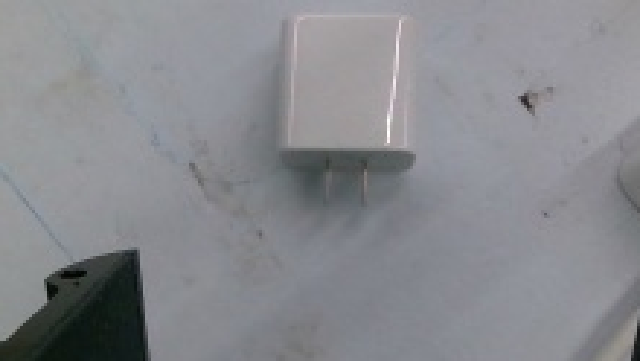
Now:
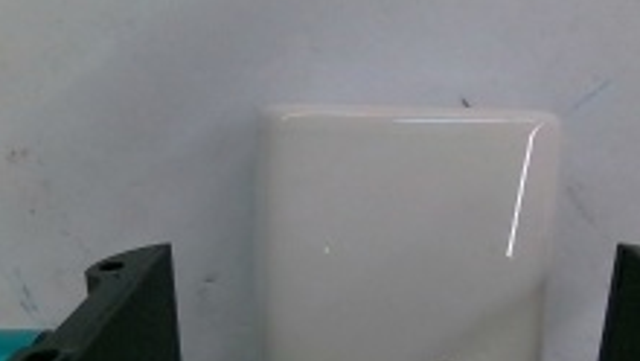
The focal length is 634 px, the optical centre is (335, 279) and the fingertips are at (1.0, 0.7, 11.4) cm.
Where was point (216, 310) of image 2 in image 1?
[256, 142]
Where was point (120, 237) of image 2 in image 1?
[208, 107]
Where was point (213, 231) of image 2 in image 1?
[256, 103]
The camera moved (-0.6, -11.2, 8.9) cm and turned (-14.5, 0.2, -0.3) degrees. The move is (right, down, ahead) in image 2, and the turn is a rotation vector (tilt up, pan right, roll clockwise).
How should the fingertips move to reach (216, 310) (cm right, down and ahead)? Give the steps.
In image 1: (256, 142)
Lens distortion: small
With the camera's turn undone = (256, 142) rotated by (14.5, -0.2, 0.3) degrees = (247, -40)
Disparity in y = -40 - 310 = -350 px
Pixels from centre = -40 - 279 = -319 px
Depth = (focal length × move down - pixels from centre × move ahead) / disparity = (634 × (-11.2) - (-319) × 8.9) / (-350) = (-7100.8 - (-2839.1)) / (-350) = -4261.7 / (-350) = 12.2 cm
Right of the camera = (x - centre x) × depth / focal length = (216 - 335) × 12.2 / 634 = -2.3 cm
Down from the camera = (y - centre y) × depth / focal length = (310 - 279) × 12.2 / 634 = 0.6 cm
Offset = (right, down, depth) - fingertips = (-2.3, 0.6, 12.2) - (1.0, 0.7, 11.4) = (-3.3, -0.1, 0.8) cm
Would the fingertips close on that exact spot? maybe
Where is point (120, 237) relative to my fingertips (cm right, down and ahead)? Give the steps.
In image 1: (208, 107)
Lens distortion: small
With the camera's turn undone = (208, 107) rotated by (14.5, -0.2, 0.3) degrees = (193, -83)
Disparity in y = -83 - 237 = -320 px
Pixels from centre = -83 - 279 = -362 px
Depth = (focal length × move down - pixels from centre × move ahead) / disparity = (634 × (-11.2) - (-362) × 8.9) / (-320) = (-7100.8 - (-3221.8)) / (-320) = -3879 / (-320) = 12.1 cm
Right of the camera = (x - centre x) × depth / focal length = (120 - 335) × 12.1 / 634 = -4.1 cm
Down from the camera = (y - centre y) × depth / focal length = (237 - 279) × 12.1 / 634 = -0.8 cm
Offset = (right, down, depth) - fingertips = (-4.1, -0.8, 12.1) - (1.0, 0.7, 11.4) = (-5.1, -1.5, 0.7) cm
Would the fingertips close on that exact spot? no
